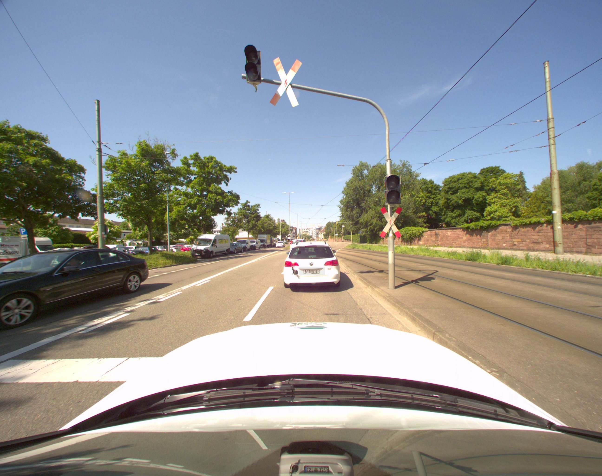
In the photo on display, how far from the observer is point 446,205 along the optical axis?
77821 millimetres

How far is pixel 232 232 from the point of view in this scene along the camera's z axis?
126 ft

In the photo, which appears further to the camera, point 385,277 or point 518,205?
point 518,205

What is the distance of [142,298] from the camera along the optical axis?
20.6 ft

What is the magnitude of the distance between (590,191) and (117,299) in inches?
2990

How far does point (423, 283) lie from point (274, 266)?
8.35 m

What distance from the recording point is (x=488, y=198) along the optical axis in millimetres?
64884

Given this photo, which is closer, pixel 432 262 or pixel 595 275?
pixel 595 275

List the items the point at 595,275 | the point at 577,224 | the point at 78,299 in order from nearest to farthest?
1. the point at 78,299
2. the point at 595,275
3. the point at 577,224

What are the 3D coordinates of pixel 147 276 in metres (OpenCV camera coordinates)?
(-5.35, 1.33, 7.61)

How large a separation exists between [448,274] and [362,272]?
3.03 meters

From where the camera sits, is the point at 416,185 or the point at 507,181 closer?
the point at 416,185

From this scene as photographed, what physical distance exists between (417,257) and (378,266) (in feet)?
18.3

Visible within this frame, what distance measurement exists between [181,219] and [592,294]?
102 ft

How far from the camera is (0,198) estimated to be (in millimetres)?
14391

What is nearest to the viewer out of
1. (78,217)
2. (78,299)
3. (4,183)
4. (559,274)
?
(78,299)

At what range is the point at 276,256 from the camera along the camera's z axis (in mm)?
21720

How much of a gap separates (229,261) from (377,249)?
15.5 metres

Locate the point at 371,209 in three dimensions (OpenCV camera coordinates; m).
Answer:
(13.58, -5.54, 46.46)

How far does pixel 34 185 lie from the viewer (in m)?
15.6

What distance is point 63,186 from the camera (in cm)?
1662

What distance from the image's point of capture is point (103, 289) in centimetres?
605

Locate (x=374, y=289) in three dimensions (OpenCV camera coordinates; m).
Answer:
(1.94, 1.45, 6.32)
